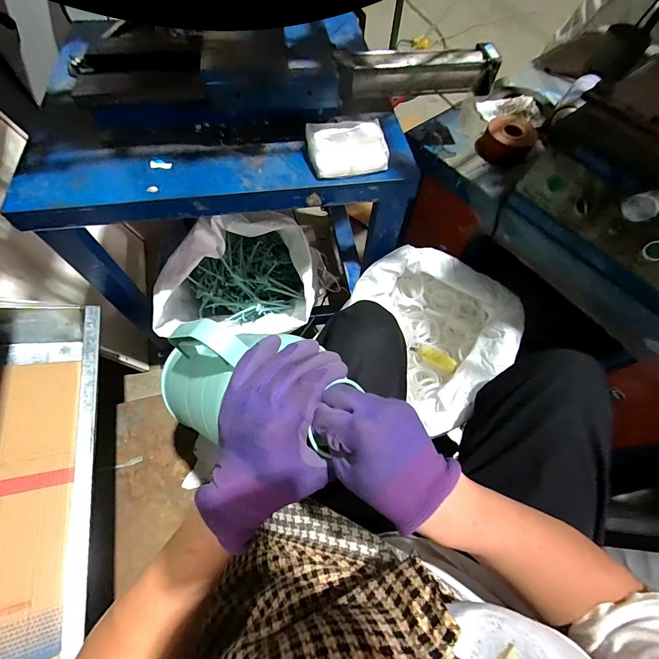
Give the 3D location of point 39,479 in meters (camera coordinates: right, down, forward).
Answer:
(-0.594, 0.307, 0.682)

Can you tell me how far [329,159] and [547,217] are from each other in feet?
1.357

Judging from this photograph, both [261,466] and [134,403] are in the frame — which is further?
[134,403]

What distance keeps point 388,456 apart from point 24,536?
770 mm

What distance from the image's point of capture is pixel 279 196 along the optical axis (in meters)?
0.553

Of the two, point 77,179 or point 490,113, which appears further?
point 490,113

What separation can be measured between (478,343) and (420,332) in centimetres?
12.8

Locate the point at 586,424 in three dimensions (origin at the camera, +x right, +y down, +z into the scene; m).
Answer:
(0.309, 0.114, 0.401)

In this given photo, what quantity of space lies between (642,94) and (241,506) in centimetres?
114.7

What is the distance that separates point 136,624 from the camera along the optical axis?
9.98 inches

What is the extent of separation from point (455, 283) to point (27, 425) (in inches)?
37.70

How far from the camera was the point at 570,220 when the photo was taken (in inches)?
22.81

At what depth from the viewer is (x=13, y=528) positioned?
2.025ft

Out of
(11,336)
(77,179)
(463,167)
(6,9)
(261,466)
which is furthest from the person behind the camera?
(6,9)

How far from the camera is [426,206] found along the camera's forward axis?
2.748 ft

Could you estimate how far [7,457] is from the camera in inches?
26.28

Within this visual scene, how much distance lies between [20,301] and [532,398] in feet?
3.028

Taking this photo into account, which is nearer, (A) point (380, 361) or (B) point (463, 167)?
(A) point (380, 361)

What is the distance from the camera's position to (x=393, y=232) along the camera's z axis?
67.7 cm

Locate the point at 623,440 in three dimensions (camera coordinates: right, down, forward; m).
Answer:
(0.715, 0.271, 0.811)

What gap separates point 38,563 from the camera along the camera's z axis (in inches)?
23.82

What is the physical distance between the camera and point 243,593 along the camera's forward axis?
1.200 feet

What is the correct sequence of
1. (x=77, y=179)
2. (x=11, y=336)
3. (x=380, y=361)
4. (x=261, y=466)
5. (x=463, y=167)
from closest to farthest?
(x=261, y=466)
(x=380, y=361)
(x=77, y=179)
(x=463, y=167)
(x=11, y=336)
